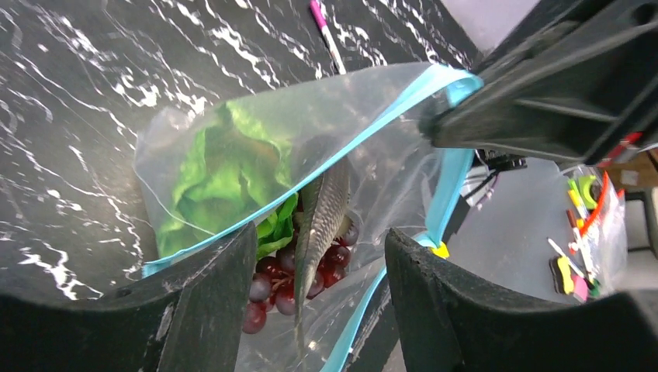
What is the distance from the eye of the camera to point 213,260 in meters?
0.098

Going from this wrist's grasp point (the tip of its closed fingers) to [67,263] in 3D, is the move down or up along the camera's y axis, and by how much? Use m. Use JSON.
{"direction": "down", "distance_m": 0.051}

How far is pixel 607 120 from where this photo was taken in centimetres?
14.4

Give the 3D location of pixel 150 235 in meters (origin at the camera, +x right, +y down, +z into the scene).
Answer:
(-0.180, 0.049, 0.350)

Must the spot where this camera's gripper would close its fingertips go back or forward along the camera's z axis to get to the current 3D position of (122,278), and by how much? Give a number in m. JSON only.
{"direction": "forward", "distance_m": 0.184}

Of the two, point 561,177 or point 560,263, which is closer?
point 560,263

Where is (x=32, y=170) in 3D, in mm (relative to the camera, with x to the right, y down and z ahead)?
(-273, -18, 311)

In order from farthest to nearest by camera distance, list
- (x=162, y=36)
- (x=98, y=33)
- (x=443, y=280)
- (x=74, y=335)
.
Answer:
1. (x=162, y=36)
2. (x=98, y=33)
3. (x=443, y=280)
4. (x=74, y=335)

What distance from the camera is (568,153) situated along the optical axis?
15.8cm

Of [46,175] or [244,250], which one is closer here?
[244,250]

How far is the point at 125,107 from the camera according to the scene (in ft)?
1.168

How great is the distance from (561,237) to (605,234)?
0.156m

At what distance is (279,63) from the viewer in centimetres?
45.2

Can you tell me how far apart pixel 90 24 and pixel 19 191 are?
0.612ft

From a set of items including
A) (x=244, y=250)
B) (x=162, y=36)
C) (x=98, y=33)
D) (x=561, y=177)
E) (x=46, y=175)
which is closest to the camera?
(x=244, y=250)

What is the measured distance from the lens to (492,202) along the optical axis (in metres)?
0.621

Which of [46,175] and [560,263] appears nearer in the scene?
[46,175]

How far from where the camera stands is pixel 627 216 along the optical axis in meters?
2.119

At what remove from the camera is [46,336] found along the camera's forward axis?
4.3cm

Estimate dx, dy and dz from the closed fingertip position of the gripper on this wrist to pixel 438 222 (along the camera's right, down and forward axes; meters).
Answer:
(0.066, 0.000, 0.037)

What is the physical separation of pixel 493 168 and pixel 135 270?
493 mm

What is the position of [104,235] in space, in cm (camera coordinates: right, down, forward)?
(-21.7, 4.6, 33.0)

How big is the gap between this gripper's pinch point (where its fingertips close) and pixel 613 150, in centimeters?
14.0

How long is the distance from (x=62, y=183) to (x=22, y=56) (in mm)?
128

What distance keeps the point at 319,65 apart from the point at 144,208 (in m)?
0.299

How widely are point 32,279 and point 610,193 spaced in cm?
110.1

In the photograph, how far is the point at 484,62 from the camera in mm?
142
